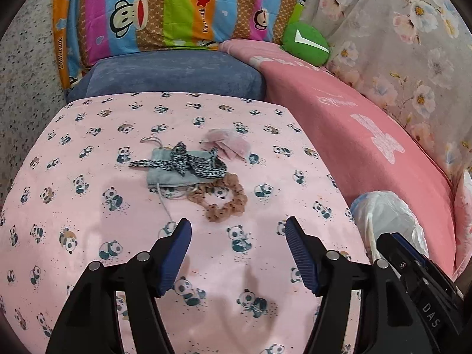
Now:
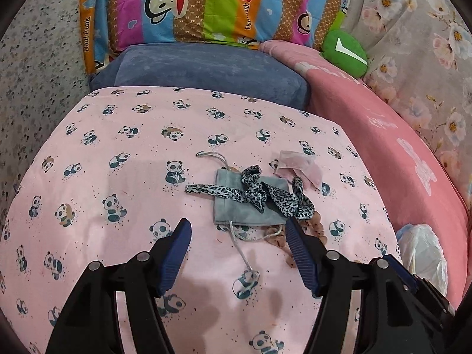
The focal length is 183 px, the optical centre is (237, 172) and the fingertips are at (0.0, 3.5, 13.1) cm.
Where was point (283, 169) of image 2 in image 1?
[207, 144]
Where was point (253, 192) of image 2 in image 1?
[175, 161]
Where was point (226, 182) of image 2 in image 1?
[159, 156]
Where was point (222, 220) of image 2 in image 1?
[152, 183]
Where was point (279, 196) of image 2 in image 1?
[196, 161]
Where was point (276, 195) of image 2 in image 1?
[194, 161]
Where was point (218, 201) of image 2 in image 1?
[150, 170]
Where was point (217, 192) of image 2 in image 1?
[150, 164]
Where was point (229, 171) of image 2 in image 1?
[162, 149]
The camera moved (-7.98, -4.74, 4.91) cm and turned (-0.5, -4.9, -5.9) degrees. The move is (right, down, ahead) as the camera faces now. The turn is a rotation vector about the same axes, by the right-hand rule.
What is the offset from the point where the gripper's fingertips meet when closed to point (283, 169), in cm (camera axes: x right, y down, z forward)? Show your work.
Match in image 1: (207, 144)
Lens distortion: small
With the camera's turn undone = (207, 144) rotated by (0.5, 4.9, 5.9) degrees = (226, 141)
Parallax in x = 226 - 283 = -57 px
Pixels from centre = 226 - 237 = -11 px
Depth = (focal length * move right - pixels from centre * move ahead) / parallax = (183 * (-7.98) - (-11) * 4.91) / (-57) = (-1460.34 - (-54.01)) / (-57) = -1406.33 / (-57) = 24.7 cm
Right of the camera: about 6.4 cm
Down from the camera: about -0.3 cm
From the fingertips = (right, down, depth) - fingertips = (6.4, -0.3, 24.7) - (0.0, 3.5, 13.1) = (6.4, -3.8, 11.6) cm
Between the fingers? no
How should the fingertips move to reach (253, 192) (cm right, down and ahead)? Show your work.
Match in image 1: (175, 161)
Lens distortion: small
With the camera's turn undone = (175, 161) rotated by (0.5, 4.9, 5.9) degrees = (193, 154)
Parallax in x = 193 - 253 = -60 px
Pixels from centre = 193 - 237 = -44 px
Depth = (focal length * move right - pixels from centre * move ahead) / parallax = (183 * (-7.98) - (-44) * 4.91) / (-60) = (-1460.34 - (-216.04)) / (-60) = -1244.3 / (-60) = 20.7 cm
Right of the camera: about 1.9 cm
Down from the camera: about 2.4 cm
From the fingertips = (right, down, depth) - fingertips = (1.9, 2.4, 20.7) - (0.0, 3.5, 13.1) = (1.9, -1.1, 7.6) cm
Between the fingers? no
